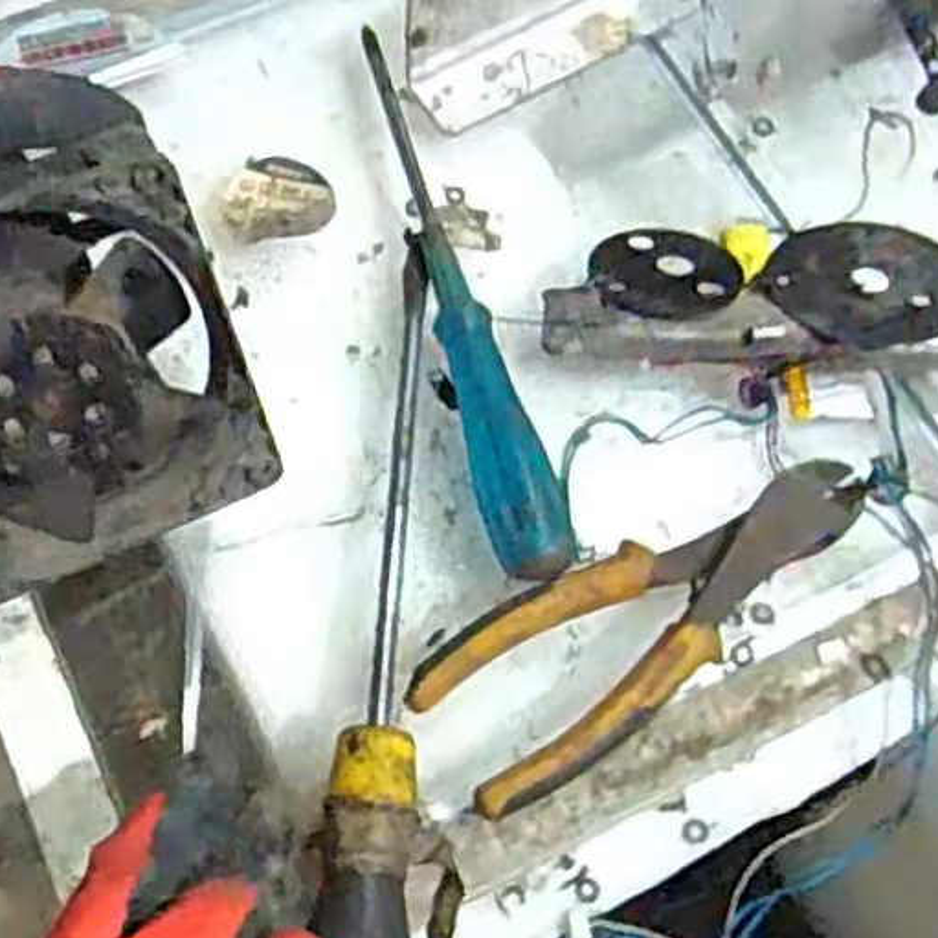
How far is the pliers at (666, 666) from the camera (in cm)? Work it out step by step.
Edges: (424, 710), (791, 467)
Real size across the line of sight ≈ 14.9 cm
Apparent size = √((791 − 424)² + (710 − 467)²) = 440 px
Focal length ≈ 1160 px
Distance from the camera = focal length × real size / apparent size = 1160 × 14.9 / 440 = 39.3 cm
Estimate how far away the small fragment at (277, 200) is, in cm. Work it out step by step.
Edges: (219, 200), (335, 200)
Real size across the line of sight ≈ 4.6 cm
Apparent size = 335 − 219 = 116 px
Distance from the camera = focal length × real size / apparent size = 1160 × 4.6 / 116 = 46.0 cm
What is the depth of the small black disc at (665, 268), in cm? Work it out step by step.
Edges: (586, 266), (744, 282)
Real size across the line of sight ≈ 6.0 cm
Apparent size = √((744 − 586)² + (282 − 266)²) = 159 px
Distance from the camera = focal length × real size / apparent size = 1160 × 6.0 / 159 = 43.8 cm
